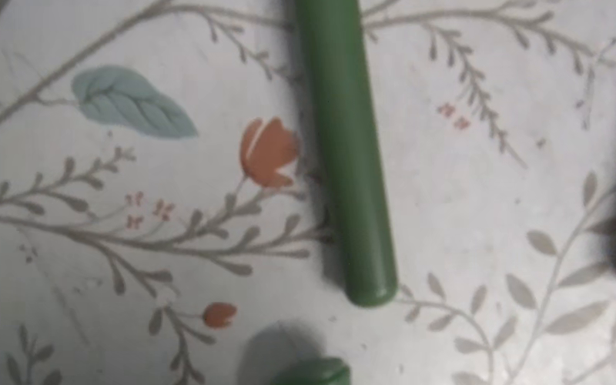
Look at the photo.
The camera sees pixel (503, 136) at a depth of 4.1 in.
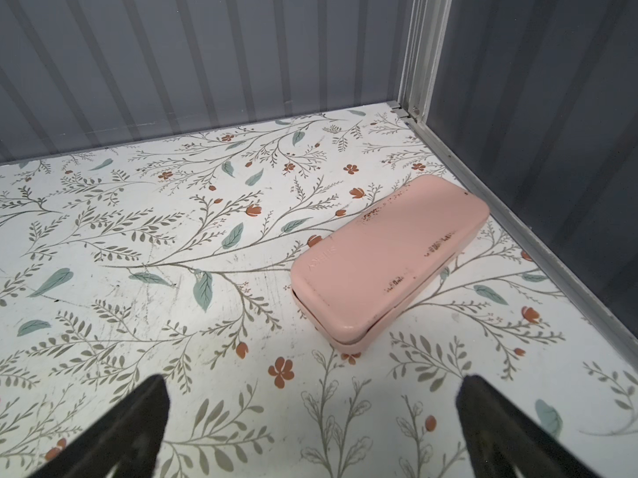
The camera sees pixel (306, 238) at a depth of 10.5 in.
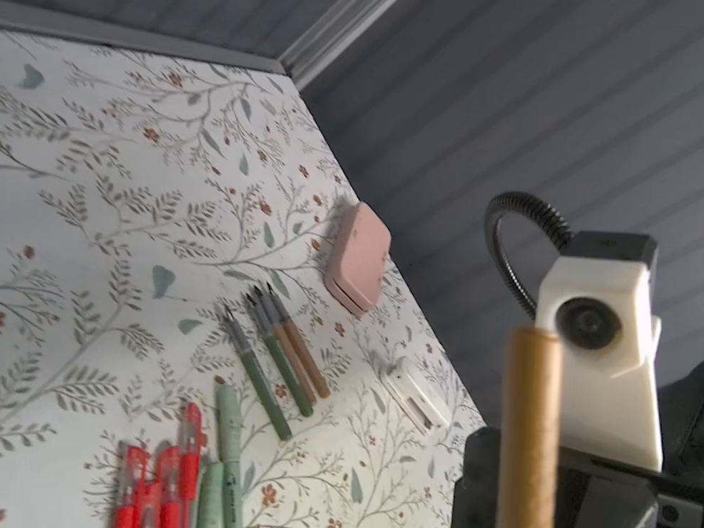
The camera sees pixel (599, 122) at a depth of 24.7 in.
